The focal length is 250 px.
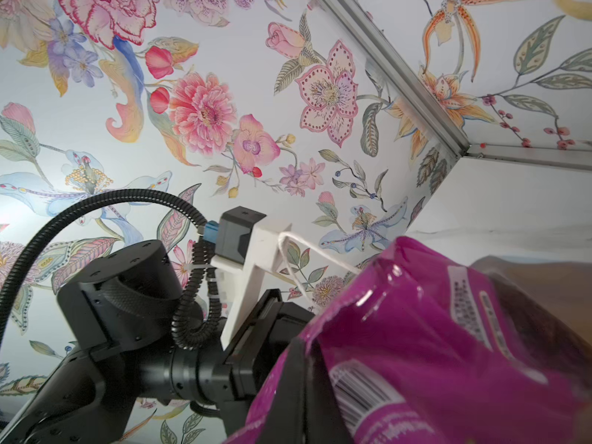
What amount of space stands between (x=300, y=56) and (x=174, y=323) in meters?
0.466

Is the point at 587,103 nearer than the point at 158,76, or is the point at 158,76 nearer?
the point at 587,103

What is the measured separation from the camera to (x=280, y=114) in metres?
0.484

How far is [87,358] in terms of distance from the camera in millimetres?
189

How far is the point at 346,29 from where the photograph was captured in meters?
0.458

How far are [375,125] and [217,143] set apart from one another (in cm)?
33.5

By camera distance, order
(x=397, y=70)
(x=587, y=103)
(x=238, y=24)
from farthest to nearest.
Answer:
(x=397, y=70)
(x=238, y=24)
(x=587, y=103)

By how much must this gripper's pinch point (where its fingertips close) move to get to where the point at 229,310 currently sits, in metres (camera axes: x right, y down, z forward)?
(-0.050, 0.014, 0.090)

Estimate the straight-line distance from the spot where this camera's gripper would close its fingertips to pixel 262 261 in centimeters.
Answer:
8.3

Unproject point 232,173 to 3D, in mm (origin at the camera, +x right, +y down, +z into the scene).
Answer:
(-128, -93, 500)

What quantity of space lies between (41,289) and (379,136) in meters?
0.736

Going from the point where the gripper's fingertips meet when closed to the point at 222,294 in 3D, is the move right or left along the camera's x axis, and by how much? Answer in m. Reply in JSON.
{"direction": "left", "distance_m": 0.058}

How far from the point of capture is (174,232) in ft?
1.683

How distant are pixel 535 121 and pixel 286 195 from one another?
0.449 meters

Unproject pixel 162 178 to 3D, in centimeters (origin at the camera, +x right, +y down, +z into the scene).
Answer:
(-25.4, -7.9, 47.6)

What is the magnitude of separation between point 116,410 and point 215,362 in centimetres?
9.1

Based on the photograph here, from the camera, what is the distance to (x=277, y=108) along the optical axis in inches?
18.84

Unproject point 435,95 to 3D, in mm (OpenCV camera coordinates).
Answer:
(288, -245, 493)

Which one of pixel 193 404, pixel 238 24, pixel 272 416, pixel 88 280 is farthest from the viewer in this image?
pixel 238 24

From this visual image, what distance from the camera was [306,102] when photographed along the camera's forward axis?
0.486 meters

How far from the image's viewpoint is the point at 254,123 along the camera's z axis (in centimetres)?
47.8

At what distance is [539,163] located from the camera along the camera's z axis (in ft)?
1.341

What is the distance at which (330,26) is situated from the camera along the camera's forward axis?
0.452 metres

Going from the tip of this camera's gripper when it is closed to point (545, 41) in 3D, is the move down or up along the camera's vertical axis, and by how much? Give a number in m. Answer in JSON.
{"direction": "up", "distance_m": 0.251}

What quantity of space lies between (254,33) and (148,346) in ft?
1.538

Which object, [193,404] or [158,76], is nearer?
[193,404]

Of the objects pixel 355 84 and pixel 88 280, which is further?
pixel 355 84
